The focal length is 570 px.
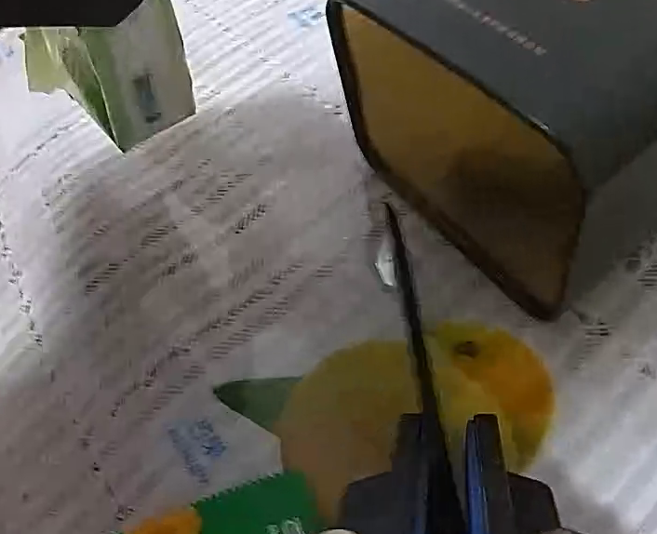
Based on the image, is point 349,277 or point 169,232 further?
point 169,232

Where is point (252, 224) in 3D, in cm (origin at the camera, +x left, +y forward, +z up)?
(2.3, 16.8, 1.2)

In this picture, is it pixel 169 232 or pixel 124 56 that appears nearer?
pixel 124 56

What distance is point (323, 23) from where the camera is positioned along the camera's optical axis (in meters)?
0.217

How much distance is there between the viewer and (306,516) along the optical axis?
11.8cm

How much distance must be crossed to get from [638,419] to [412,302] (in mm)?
63

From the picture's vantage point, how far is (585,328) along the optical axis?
0.427ft

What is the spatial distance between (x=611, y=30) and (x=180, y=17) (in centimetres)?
20.8

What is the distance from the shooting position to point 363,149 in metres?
0.167

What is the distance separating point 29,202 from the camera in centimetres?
19.8

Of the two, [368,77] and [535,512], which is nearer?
[535,512]

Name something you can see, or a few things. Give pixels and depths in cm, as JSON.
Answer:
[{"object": "thin black strap", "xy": [414, 324], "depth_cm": 14.1}]

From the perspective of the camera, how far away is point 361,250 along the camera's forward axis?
0.513 feet

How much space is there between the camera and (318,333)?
0.145m

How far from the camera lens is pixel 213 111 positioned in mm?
201

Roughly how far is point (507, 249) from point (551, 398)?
3.7cm

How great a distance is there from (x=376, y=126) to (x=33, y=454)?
133 mm

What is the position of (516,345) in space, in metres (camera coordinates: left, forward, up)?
(-0.045, 0.133, -0.019)
